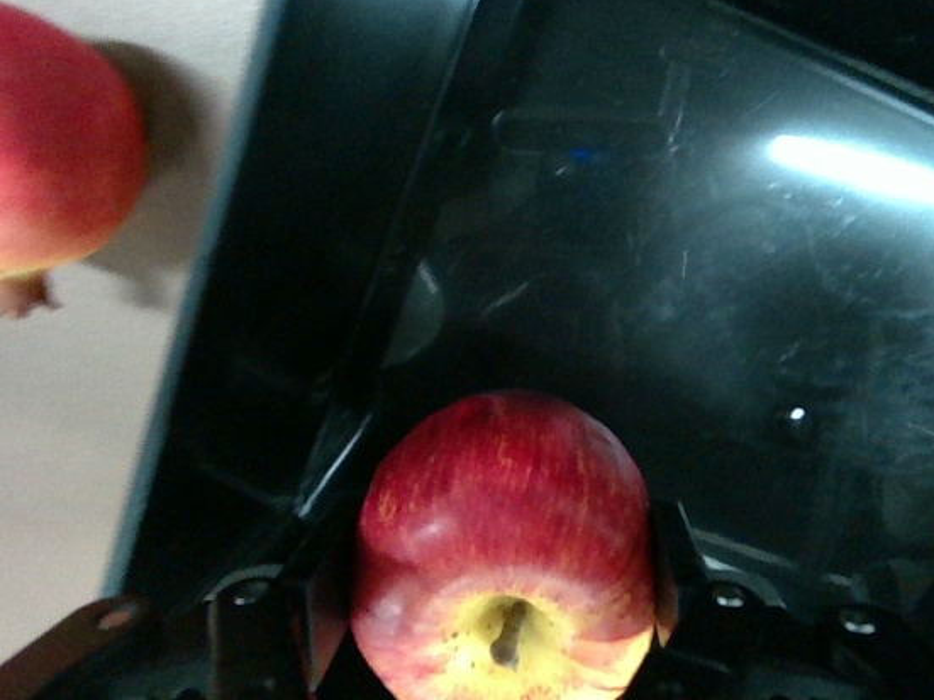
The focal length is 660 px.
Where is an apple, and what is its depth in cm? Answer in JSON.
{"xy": [505, 585], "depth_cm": 12.5}
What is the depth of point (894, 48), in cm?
17.4
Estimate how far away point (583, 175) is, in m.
0.21
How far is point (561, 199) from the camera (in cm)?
20.8
